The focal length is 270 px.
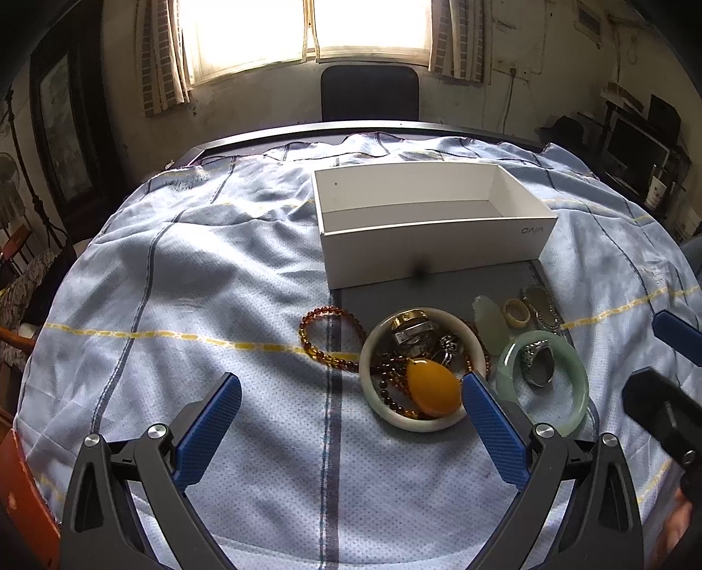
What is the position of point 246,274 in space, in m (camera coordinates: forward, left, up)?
(0.175, 0.073, 0.017)

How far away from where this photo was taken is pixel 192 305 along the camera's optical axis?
0.17 m

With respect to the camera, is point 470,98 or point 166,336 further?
point 470,98

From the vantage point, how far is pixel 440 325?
0.475 feet

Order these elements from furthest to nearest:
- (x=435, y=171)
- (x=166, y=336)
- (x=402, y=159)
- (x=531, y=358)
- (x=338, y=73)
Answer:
(x=338, y=73), (x=402, y=159), (x=435, y=171), (x=166, y=336), (x=531, y=358)

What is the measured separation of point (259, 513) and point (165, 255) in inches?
7.77

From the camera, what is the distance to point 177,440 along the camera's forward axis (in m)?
0.06

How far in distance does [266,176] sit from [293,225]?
0.406 ft

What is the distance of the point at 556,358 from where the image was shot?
0.449ft

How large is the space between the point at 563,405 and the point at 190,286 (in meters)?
0.27

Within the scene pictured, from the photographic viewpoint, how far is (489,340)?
0.14 m

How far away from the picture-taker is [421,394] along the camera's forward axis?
0.12 meters

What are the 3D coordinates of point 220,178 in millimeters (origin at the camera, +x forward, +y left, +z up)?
(332, 191, 175)

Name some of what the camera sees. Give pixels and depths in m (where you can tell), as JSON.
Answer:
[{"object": "open white box", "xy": [432, 254], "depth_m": 0.171}, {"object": "amber bead bracelet", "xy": [327, 337]}, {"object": "amber pendant", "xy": [432, 390], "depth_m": 0.120}, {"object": "blue cloth", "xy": [197, 280], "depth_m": 0.177}, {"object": "white bangle", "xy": [381, 407]}]

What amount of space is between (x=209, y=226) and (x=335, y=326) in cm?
16.2

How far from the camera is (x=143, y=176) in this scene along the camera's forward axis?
40.88 inches

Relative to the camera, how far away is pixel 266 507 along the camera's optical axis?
95mm

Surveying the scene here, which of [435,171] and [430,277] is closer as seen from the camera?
[430,277]
